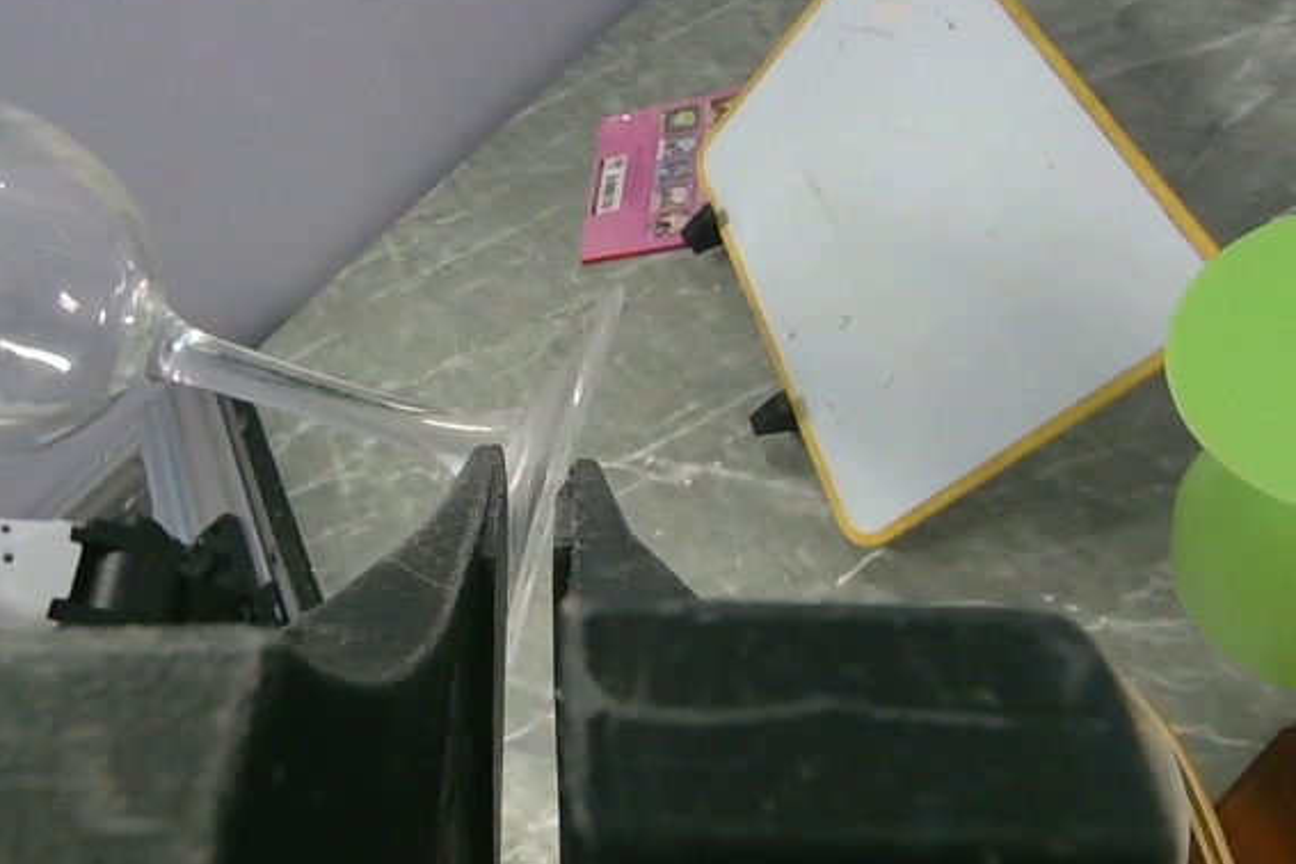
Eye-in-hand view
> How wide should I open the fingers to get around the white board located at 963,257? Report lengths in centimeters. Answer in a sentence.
The real width of the white board located at 963,257 is roughly 20.6 centimeters.
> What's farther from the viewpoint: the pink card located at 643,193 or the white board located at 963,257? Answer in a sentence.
Seen from the camera, of the pink card located at 643,193 and the white board located at 963,257 the further one is the pink card.
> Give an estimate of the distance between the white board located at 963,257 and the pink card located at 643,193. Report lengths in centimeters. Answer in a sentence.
A string stretched from the white board located at 963,257 to the pink card located at 643,193 would measure 28.9 centimeters.
